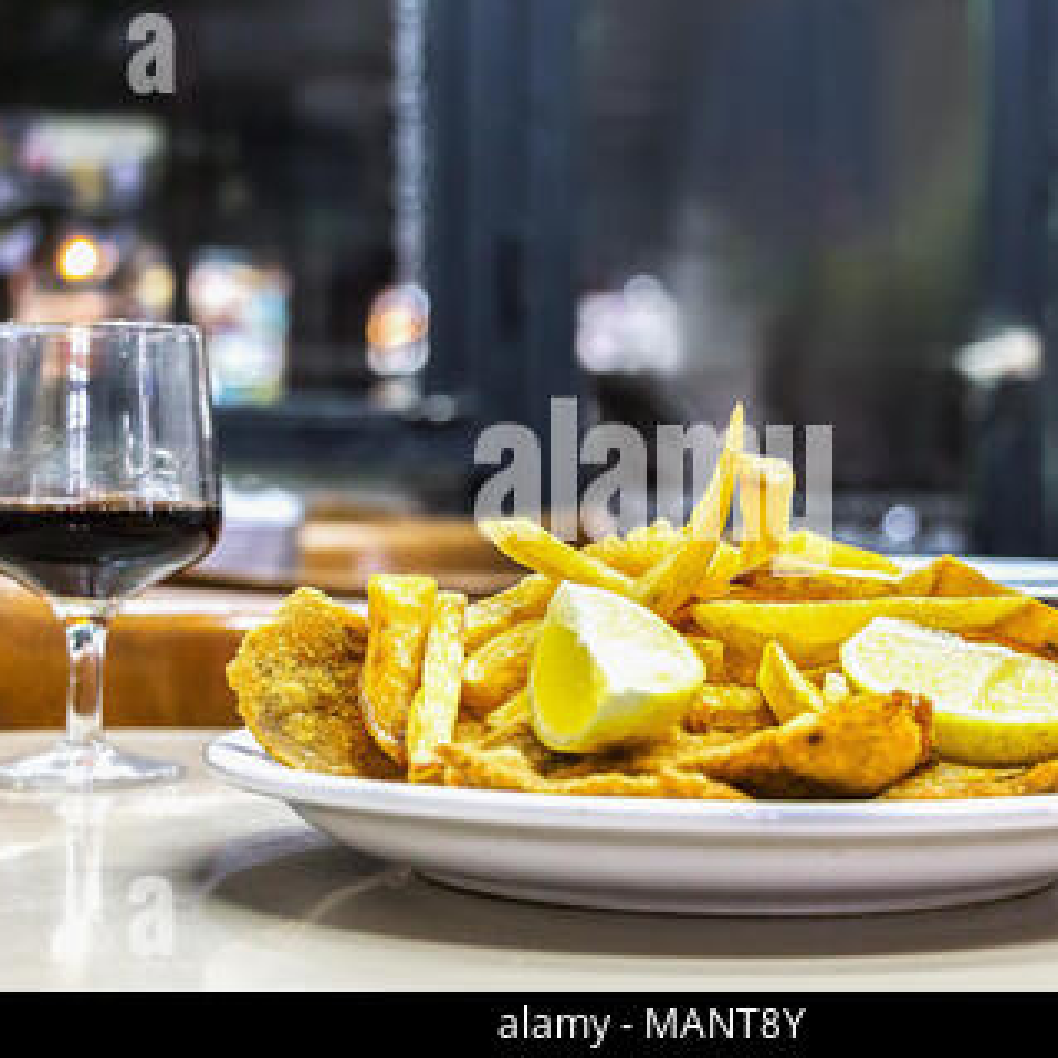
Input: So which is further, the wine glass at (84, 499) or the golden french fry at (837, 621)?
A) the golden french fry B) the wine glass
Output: B
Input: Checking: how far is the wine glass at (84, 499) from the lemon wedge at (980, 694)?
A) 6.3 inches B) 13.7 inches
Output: B
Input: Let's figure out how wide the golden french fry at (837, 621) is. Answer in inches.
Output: 0.6 inches
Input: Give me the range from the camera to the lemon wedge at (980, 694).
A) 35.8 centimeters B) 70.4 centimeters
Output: B
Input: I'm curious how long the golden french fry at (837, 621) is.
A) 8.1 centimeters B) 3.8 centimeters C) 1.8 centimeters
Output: A
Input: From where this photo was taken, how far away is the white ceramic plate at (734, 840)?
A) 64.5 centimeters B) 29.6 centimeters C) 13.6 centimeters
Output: A
